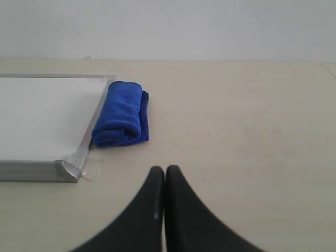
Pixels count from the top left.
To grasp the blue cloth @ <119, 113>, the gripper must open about 3.1 inches.
